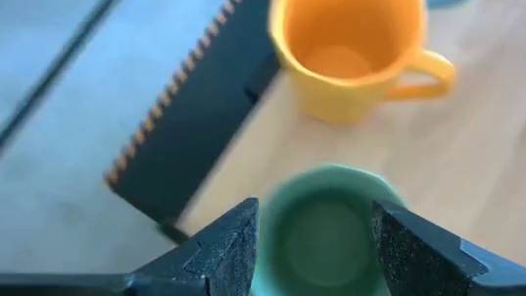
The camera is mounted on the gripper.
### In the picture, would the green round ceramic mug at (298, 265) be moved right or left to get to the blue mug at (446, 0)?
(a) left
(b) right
(b)

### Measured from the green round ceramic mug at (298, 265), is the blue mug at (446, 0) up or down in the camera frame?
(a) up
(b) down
(a)

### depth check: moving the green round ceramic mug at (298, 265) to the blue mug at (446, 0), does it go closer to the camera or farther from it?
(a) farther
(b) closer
(a)

